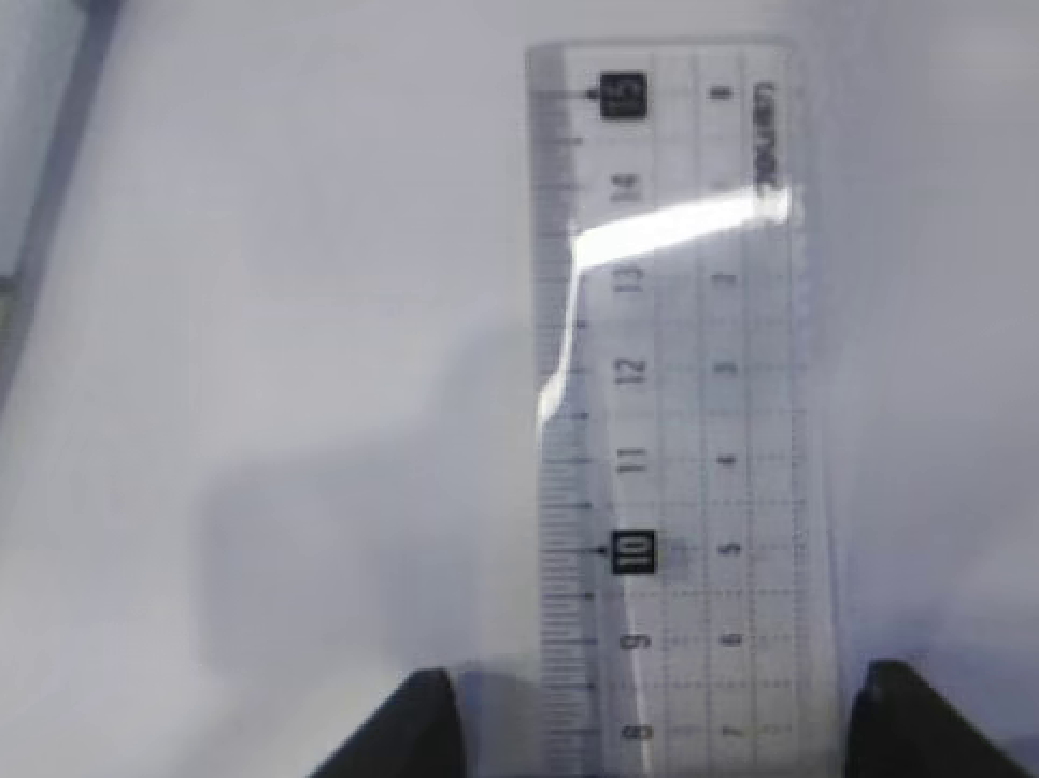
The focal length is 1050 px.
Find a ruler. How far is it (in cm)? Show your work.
Location: (685, 585)
Edge pixels: (540, 538), (822, 533)
Size in pixels = √((822 − 540)² + (538 − 533)²) = 282 px
Physical size ≈ 3.3 cm
Depth = focal length × physical size / size in pixels = 1050 × 3.3 / 282 = 12.3 cm
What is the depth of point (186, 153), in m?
0.117
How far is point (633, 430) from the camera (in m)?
0.119
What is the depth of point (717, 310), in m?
0.119
